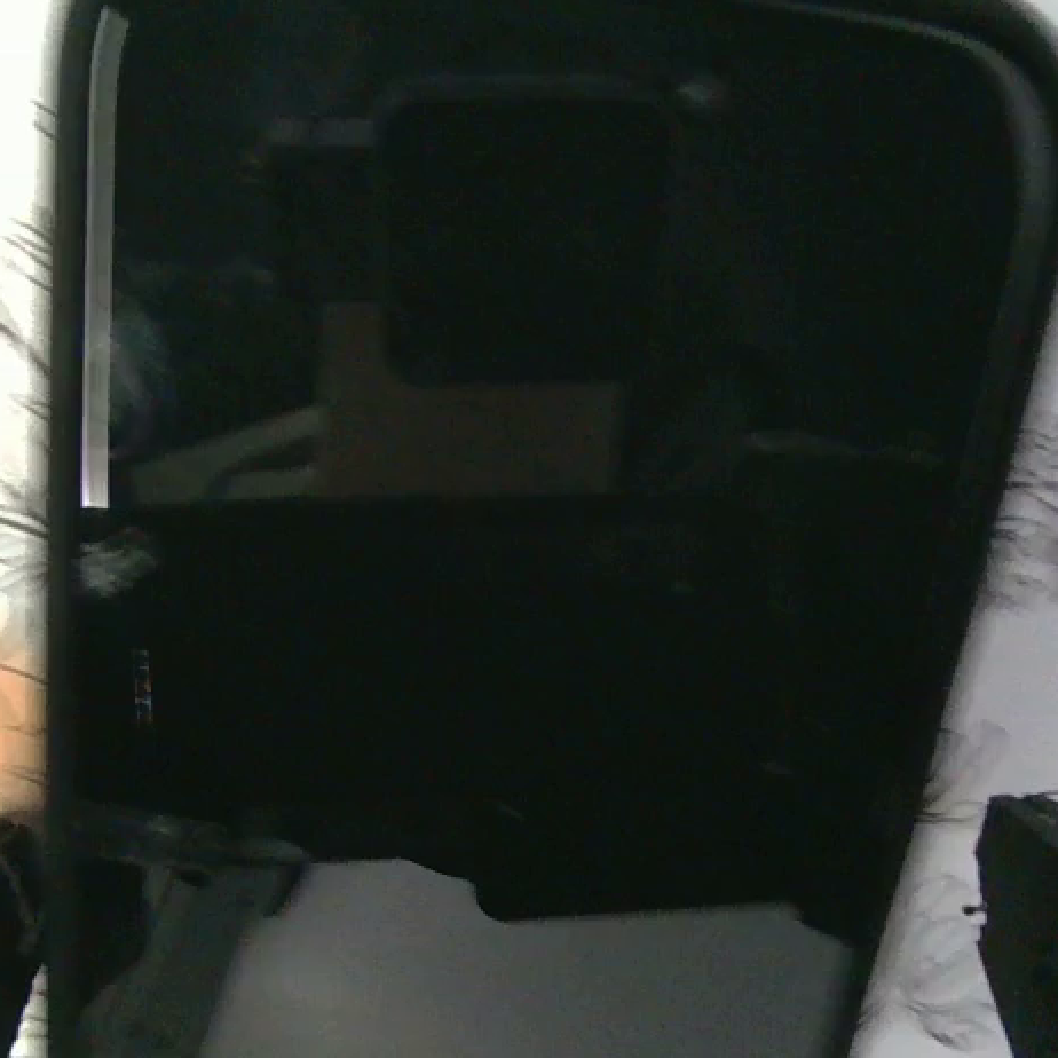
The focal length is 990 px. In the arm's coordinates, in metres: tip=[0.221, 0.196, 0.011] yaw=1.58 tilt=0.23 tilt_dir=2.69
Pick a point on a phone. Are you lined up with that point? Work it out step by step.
Phone: pixel (562, 246)
Going straight down, the gripper lands at: (513, 850)
Offset right in the picture ≈ 0.005 m
Offset up in the picture ≈ 0.058 m
Picture right, in the arm's axes = (cos(yaw), sin(yaw)) = (cos(1.58), sin(1.58)) = (-0.009, 1.000)
Picture up, in the arm's axes = (-sin(yaw), cos(yaw)) = (-1.000, -0.009)
Move = offset right · picture right + offset up · picture up = 0.005 · (-0.009, 1.000) + 0.058 · (-1.000, -0.009) = (-0.058, 0.004) m
Target = tip + move = (0.221, 0.196) + (-0.058, 0.004) = (0.163, 0.200) m
Length of the move = √((-0.058)² + 0.004²) = 0.058 m
Lined up (within 0.02 m)? 0.058 ≥ 0.02, so no
